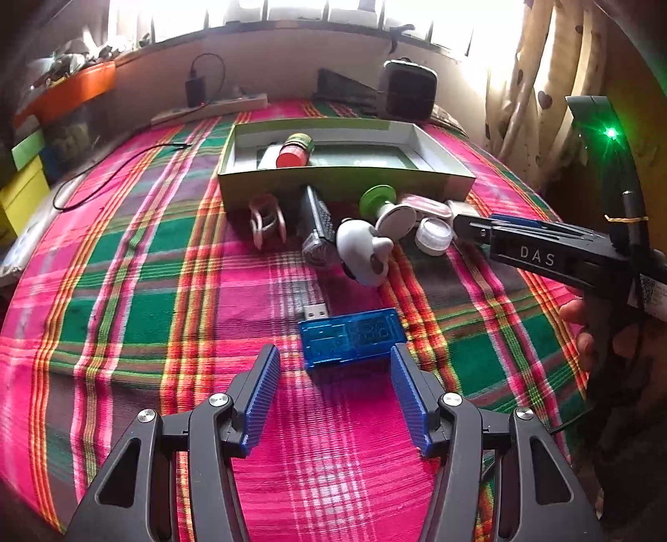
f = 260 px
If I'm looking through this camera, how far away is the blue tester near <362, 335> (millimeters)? ~123 mm
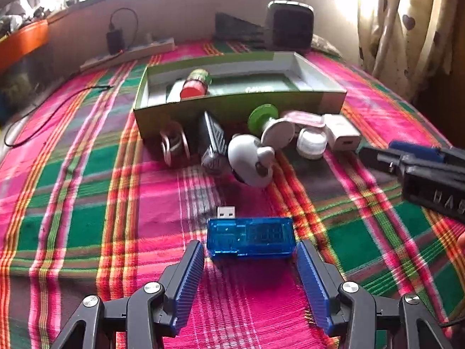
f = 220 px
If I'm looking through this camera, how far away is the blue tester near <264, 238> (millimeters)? ~127 mm
